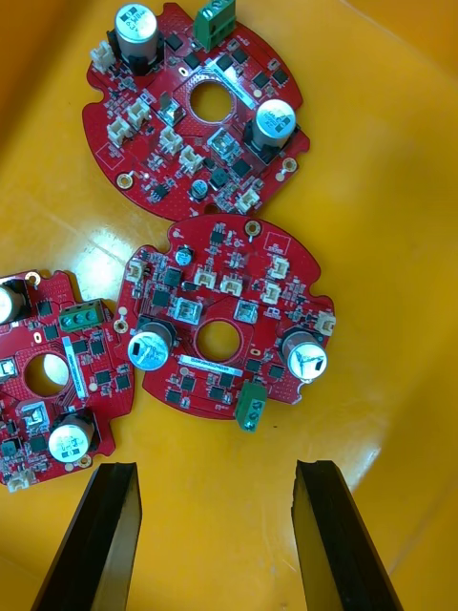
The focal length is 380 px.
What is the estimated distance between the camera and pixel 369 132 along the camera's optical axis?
0.165 metres

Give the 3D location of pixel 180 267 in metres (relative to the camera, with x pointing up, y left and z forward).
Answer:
(0.012, 0.016, 0.156)

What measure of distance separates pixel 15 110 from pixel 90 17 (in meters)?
0.052

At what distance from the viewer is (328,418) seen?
174 millimetres

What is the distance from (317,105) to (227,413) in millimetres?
143

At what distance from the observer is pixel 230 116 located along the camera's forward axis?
0.516 ft

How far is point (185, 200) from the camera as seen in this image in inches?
6.05

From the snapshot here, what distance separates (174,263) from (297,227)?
57mm

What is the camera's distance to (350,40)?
16.2 cm

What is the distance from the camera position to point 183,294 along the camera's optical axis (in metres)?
0.158

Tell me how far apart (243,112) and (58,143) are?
0.082m

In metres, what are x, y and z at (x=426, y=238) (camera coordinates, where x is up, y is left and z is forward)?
(0.026, -0.093, 0.168)

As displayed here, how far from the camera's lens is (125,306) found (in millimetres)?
159

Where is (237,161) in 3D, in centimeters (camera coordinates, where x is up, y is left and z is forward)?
(5.6, -0.7, 15.6)

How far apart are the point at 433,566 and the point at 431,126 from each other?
0.196 m

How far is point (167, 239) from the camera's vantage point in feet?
0.547

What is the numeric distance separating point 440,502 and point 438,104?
183 millimetres

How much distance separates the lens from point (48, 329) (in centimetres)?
16.3
